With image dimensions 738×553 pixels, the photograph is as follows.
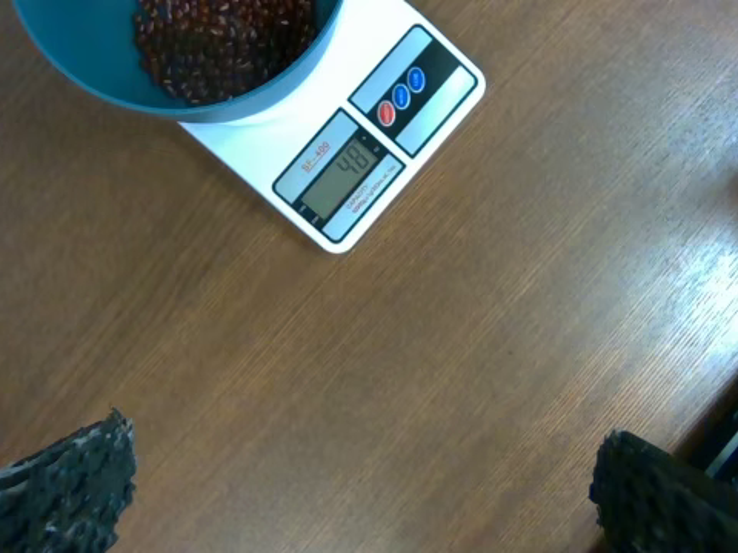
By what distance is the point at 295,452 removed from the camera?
32.6 cm

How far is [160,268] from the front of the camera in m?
0.332

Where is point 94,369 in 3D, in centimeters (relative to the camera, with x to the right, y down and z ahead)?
(-18.1, 6.1, 32.9)

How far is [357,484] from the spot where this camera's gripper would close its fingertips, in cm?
25.1

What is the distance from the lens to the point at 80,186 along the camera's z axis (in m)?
0.335

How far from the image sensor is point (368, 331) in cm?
32.9

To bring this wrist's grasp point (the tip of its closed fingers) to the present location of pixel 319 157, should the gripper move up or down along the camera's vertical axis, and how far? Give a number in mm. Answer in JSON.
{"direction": "up", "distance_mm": 109}

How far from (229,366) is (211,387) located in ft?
0.061

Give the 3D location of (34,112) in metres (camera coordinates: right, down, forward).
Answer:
(-0.227, -0.111, 0.338)

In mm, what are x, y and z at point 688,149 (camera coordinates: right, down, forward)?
(217, -86, 334)

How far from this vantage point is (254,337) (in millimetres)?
330

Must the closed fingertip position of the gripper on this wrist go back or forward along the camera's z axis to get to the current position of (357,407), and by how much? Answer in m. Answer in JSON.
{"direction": "forward", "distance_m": 0.232}

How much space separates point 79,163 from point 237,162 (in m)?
0.116

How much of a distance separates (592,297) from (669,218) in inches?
2.96

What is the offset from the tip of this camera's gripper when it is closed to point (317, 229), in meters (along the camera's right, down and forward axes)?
(-0.032, -0.063, 0.221)

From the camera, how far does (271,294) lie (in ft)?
1.086

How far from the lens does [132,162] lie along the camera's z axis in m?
0.336

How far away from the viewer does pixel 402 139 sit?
1.045 ft

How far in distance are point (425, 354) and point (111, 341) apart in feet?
0.680

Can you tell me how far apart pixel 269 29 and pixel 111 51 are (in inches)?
3.57

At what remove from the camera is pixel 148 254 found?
33.3 centimetres

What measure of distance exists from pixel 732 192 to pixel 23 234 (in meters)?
0.479
